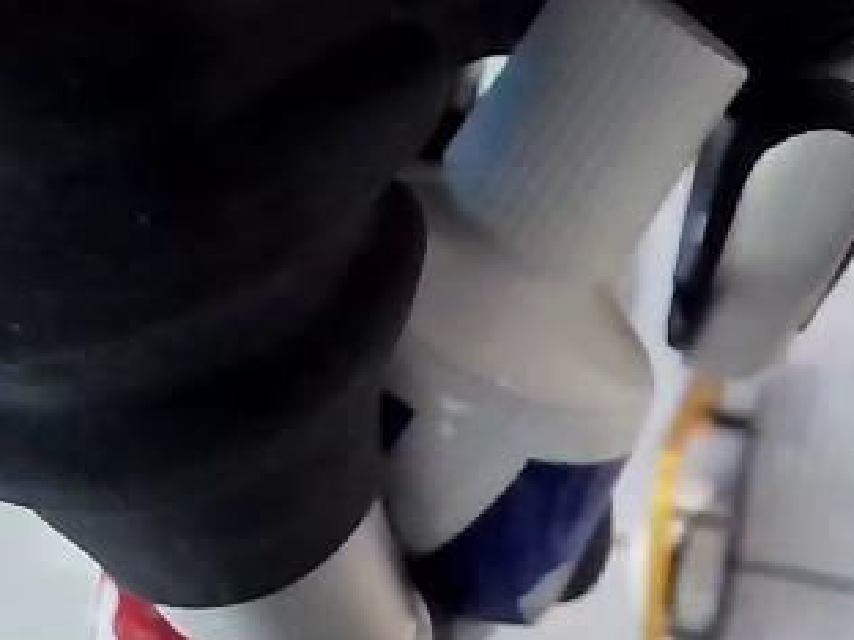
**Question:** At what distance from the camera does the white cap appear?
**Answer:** 3.3 in

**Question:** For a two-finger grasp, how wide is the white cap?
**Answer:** 0.8 in

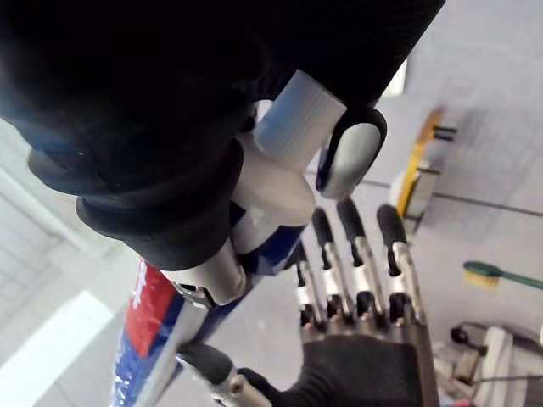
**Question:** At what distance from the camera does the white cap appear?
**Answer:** 3.2 in

